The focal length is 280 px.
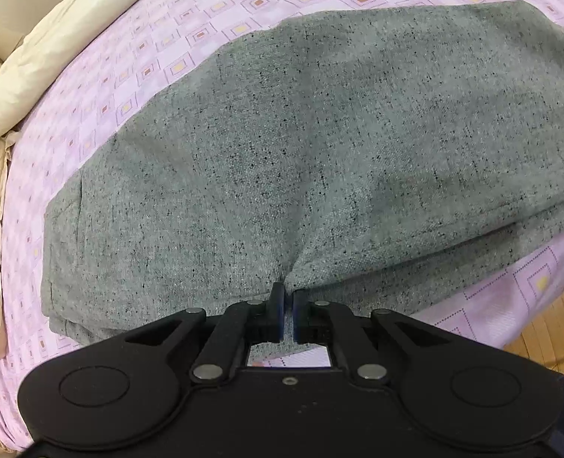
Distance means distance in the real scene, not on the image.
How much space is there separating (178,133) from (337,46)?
0.129m

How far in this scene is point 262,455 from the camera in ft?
0.125

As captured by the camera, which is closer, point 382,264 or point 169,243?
point 382,264

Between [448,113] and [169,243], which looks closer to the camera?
[448,113]

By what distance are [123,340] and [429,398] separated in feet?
0.275

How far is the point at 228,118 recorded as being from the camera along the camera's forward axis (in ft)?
0.573

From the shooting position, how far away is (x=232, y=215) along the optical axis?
16.6 centimetres

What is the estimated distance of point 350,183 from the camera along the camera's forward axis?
0.483ft

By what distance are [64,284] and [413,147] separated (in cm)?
29.9

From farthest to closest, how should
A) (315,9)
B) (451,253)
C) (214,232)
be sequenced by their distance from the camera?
(315,9) → (214,232) → (451,253)

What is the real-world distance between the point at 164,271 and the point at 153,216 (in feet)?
0.132

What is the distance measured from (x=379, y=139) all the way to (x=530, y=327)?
0.159 m

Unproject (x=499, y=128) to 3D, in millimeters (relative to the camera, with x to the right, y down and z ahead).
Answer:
(138, -65, 131)

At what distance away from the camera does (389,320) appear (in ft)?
0.281

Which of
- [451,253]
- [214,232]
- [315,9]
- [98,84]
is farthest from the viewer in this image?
[98,84]

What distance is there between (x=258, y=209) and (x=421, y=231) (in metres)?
0.091

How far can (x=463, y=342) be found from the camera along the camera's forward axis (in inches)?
2.50

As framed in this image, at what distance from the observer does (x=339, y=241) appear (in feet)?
0.466

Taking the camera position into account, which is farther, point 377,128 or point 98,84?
point 98,84

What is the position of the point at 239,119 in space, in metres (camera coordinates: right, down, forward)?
(-0.028, -0.071, 0.172)

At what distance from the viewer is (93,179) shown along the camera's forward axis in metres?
0.211

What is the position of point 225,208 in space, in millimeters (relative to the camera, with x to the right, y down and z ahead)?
(-34, -12, 168)

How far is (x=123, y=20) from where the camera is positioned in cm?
40.0
